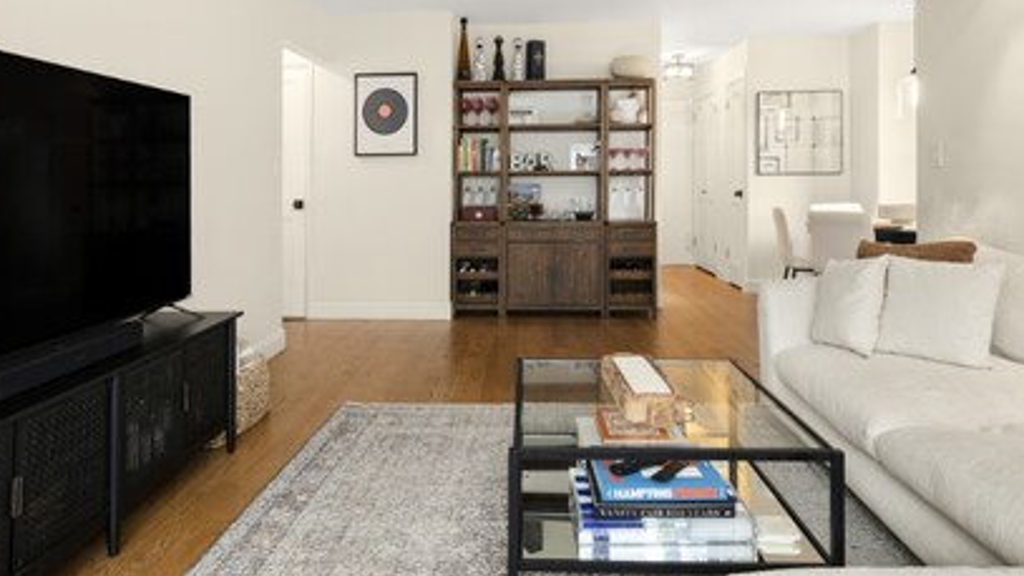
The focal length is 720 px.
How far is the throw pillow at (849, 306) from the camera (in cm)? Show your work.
Edge pixels: (860, 258), (861, 356)
Physical size: about 38.0 cm
Size in the image = sqrt((861 - 860)^2 + (356 - 258)^2) = 98 px
Depth = focal length * physical size / size in the image = 720 * 38.0 / 98 = 279.2 cm
